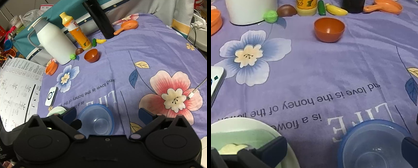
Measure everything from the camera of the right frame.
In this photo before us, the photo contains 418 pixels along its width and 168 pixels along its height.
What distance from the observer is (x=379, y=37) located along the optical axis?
1.295ft

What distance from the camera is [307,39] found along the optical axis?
385 mm

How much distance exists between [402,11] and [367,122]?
1.497ft

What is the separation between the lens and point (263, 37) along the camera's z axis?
392 millimetres

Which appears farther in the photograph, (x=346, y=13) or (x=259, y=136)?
(x=346, y=13)

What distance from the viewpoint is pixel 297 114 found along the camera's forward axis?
268 millimetres

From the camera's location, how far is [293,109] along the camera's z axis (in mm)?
273

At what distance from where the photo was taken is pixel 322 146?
23.7 centimetres

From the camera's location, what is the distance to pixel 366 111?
0.890 feet

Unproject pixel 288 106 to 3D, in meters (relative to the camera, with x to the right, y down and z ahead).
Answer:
(-0.041, 0.034, 0.278)

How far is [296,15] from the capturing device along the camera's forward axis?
1.491 ft

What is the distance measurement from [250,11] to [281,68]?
0.200 meters

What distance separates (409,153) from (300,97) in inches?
7.96

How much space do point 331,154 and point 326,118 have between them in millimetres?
57

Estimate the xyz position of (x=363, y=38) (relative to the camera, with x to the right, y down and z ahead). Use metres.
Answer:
(0.110, -0.105, 0.389)

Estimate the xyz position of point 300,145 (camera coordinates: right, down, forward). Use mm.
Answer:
(-21, 84, 238)

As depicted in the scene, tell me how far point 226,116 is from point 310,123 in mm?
139

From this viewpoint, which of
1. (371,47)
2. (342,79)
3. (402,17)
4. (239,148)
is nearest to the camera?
(239,148)

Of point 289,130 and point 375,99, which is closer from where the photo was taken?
point 289,130

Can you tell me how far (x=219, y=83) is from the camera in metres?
0.298

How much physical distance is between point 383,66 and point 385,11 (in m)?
0.234

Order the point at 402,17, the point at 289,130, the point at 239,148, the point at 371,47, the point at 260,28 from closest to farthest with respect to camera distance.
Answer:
the point at 239,148 < the point at 289,130 < the point at 371,47 < the point at 260,28 < the point at 402,17

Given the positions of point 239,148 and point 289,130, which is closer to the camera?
point 239,148
